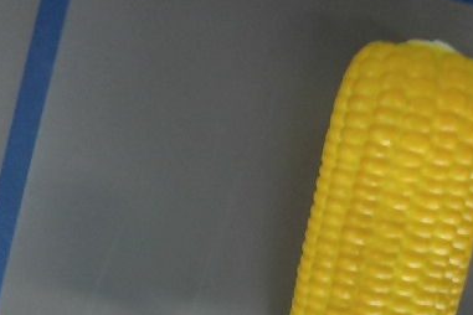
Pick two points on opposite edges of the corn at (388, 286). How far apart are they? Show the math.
Real span ≈ 4.7 cm
Edges: (299, 264), (457, 304)
Span in the image = √((457 - 299)² + (304 - 264)²) = 163 px
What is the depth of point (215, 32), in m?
0.194
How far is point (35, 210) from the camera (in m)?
0.205
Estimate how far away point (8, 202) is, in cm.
20.5
